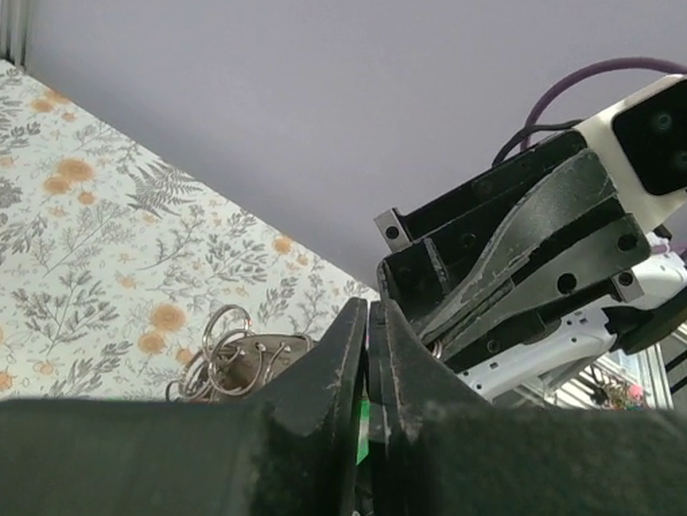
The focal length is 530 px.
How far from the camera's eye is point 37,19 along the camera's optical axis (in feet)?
2.699

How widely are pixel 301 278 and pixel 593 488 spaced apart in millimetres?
756

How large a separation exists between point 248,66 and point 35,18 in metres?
0.358

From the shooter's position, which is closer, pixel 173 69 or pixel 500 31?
pixel 500 31

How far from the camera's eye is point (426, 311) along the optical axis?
0.190 meters

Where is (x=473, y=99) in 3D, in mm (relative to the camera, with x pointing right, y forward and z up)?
(172, 674, 210)

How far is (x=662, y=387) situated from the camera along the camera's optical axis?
1.007m

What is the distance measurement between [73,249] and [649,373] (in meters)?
1.040

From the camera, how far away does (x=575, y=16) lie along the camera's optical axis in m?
0.582

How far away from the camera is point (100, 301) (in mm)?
616

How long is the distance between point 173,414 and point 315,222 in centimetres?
83.3

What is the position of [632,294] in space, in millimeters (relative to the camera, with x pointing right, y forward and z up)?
(126, 219, -16)

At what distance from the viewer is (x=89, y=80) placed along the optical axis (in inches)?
33.57

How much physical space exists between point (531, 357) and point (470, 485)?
1.714ft

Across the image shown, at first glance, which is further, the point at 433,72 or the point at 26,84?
the point at 26,84

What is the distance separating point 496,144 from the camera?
69.9 centimetres

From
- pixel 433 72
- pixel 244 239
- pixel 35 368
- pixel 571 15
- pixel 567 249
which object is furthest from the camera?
pixel 244 239

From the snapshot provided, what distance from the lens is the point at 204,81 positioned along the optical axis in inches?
31.05

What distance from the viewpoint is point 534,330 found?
22.2cm

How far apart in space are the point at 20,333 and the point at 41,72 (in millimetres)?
525

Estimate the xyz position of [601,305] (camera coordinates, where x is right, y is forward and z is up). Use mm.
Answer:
(240, 471, -44)

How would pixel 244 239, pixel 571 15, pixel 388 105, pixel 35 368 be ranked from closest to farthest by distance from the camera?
pixel 35 368 → pixel 571 15 → pixel 388 105 → pixel 244 239

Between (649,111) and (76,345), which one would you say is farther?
(76,345)
